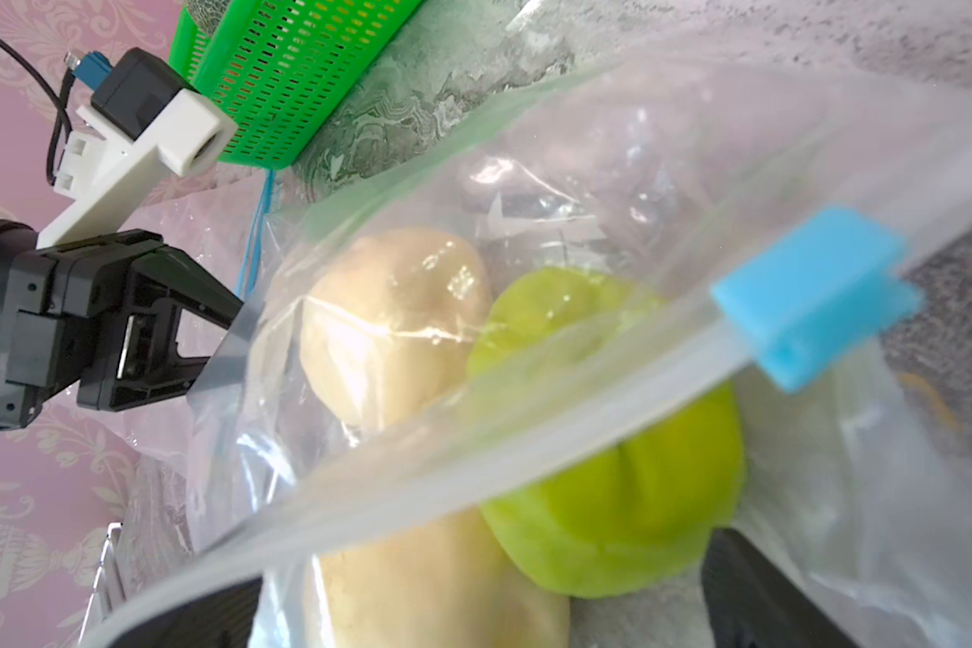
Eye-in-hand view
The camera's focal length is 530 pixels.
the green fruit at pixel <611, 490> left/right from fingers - 3 centimetres right
